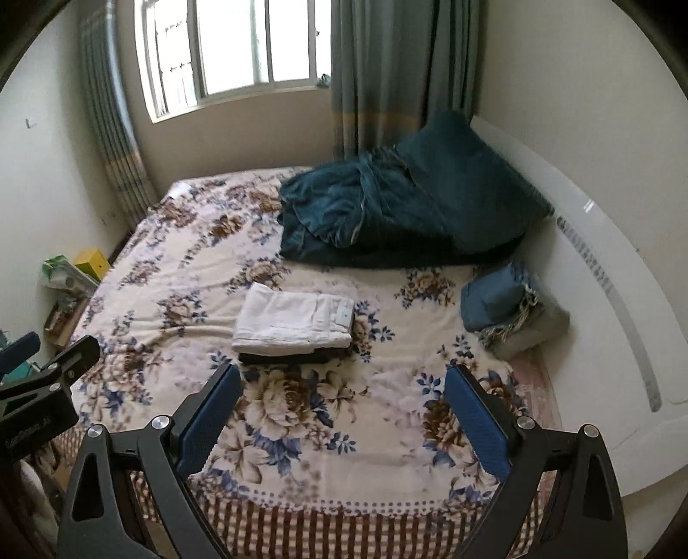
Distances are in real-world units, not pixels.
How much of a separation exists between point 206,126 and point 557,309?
2.274 m

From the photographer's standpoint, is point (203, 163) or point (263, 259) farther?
point (203, 163)

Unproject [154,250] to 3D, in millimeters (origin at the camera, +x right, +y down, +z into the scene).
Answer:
(-946, -209, 1087)

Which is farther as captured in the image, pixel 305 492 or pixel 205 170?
pixel 205 170

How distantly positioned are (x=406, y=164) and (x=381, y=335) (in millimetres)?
758

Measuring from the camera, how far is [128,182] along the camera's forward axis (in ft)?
5.088

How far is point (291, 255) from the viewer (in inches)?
40.88

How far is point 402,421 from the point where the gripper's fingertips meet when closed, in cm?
64.3

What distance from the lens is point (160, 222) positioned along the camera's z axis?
123.5 centimetres

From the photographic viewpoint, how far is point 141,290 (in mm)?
928

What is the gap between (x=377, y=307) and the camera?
917 mm

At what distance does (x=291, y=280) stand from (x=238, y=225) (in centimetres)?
46.9

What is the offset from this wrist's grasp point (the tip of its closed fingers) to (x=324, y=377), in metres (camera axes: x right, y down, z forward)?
(-0.051, 0.214, 0.624)

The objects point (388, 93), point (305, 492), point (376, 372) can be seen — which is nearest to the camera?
point (305, 492)

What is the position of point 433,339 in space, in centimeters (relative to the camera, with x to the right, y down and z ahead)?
(30.5, 15.7, 83.6)

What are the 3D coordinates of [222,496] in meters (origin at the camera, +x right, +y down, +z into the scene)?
(-0.317, 0.545, 0.496)

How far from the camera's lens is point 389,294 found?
3.132ft

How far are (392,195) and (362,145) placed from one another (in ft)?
2.505

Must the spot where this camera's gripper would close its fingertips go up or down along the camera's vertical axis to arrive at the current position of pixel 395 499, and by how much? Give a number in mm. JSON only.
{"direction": "down", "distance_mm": 486}

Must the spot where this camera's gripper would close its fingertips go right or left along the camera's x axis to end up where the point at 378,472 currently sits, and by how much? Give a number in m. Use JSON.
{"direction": "right", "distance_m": 0.094}

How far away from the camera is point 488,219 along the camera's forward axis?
2.743 feet

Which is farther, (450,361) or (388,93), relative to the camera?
(388,93)

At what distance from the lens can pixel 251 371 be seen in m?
0.756

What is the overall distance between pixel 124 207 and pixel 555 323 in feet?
9.933

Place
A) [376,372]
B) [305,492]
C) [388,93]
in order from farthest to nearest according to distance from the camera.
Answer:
1. [388,93]
2. [376,372]
3. [305,492]

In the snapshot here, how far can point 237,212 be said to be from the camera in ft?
4.122

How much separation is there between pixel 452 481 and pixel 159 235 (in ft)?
5.403
